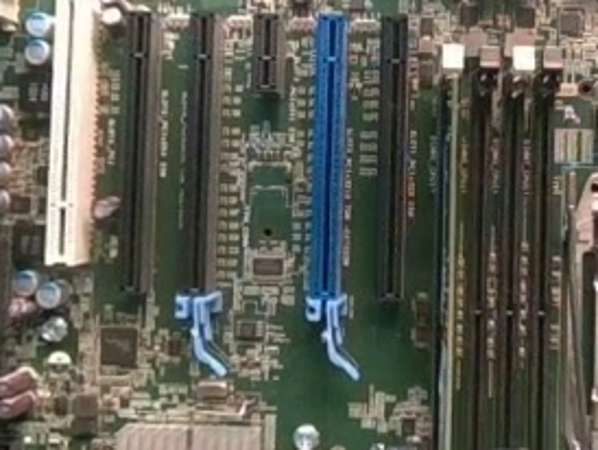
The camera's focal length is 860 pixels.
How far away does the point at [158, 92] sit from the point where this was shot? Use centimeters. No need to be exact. 29
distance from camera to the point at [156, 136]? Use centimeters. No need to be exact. 29
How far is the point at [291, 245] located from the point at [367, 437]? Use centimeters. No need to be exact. 7
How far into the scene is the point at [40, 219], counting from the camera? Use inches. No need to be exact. 12
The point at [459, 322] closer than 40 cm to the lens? yes
